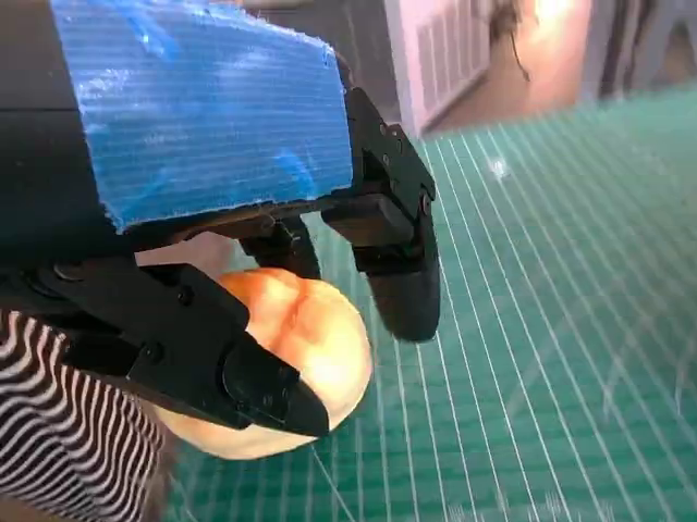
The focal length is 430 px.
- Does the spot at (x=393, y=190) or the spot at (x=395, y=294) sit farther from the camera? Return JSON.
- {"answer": "spot at (x=395, y=294)"}
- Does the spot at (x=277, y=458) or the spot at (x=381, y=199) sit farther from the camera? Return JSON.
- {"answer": "spot at (x=277, y=458)"}
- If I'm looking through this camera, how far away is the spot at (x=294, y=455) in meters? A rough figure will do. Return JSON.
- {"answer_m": 0.24}
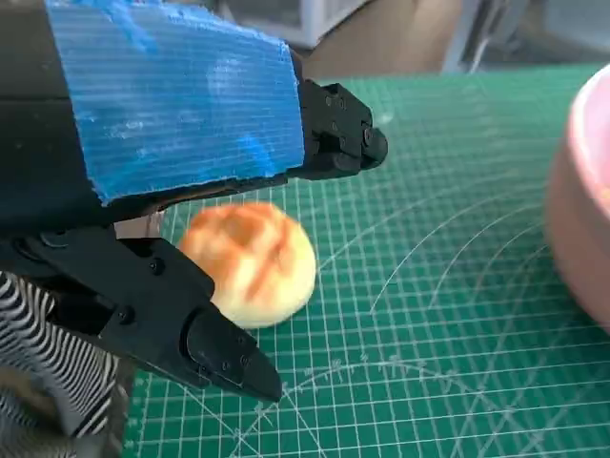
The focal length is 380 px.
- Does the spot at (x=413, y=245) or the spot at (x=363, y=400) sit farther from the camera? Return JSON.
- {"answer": "spot at (x=413, y=245)"}
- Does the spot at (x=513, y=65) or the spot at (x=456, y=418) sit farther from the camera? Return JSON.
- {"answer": "spot at (x=513, y=65)"}
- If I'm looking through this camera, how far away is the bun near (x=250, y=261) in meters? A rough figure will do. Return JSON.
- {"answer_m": 0.20}
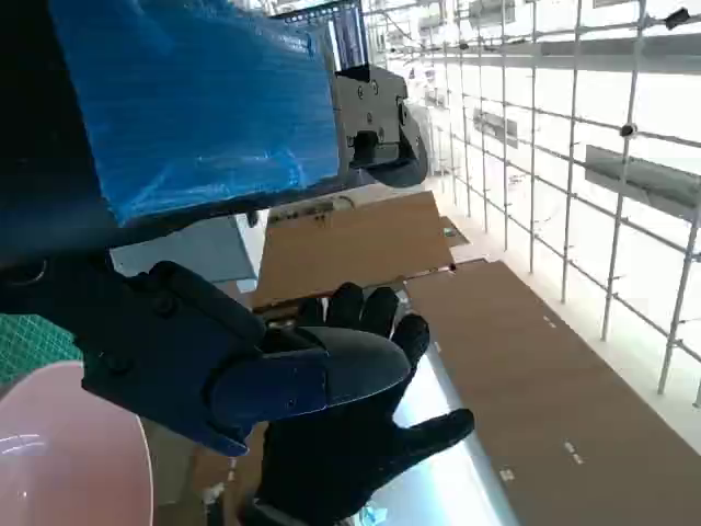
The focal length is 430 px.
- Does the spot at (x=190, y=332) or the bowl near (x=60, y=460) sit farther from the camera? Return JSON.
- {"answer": "bowl near (x=60, y=460)"}
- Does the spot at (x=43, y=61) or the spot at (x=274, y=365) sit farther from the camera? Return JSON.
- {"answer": "spot at (x=274, y=365)"}
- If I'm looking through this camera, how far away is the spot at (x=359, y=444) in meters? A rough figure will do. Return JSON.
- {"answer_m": 0.30}
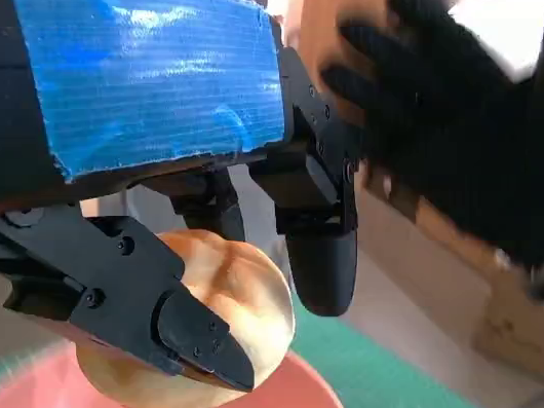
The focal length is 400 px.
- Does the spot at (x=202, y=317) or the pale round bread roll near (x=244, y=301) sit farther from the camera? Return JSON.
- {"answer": "pale round bread roll near (x=244, y=301)"}
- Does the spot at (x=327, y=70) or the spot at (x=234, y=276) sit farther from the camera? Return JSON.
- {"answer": "spot at (x=327, y=70)"}
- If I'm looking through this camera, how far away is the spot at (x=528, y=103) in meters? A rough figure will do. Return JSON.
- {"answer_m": 0.16}
